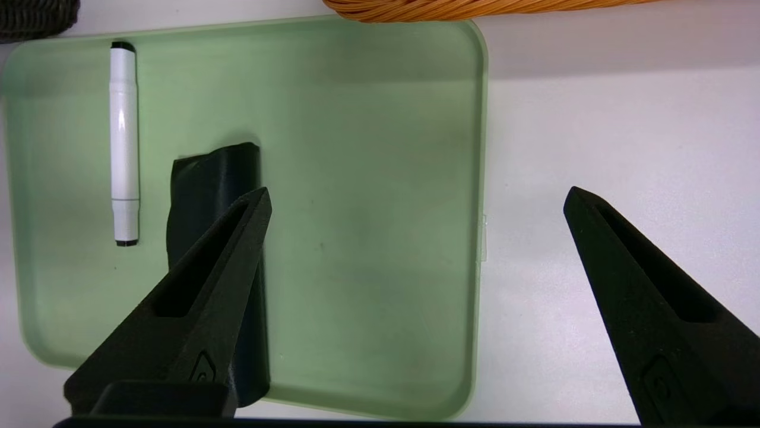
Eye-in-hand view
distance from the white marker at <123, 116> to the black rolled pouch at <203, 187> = 10.3 centimeters.
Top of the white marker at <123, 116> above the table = 1.6 centimeters.
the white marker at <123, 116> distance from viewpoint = 28.6 centimeters.
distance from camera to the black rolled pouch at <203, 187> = 24.8 centimeters.
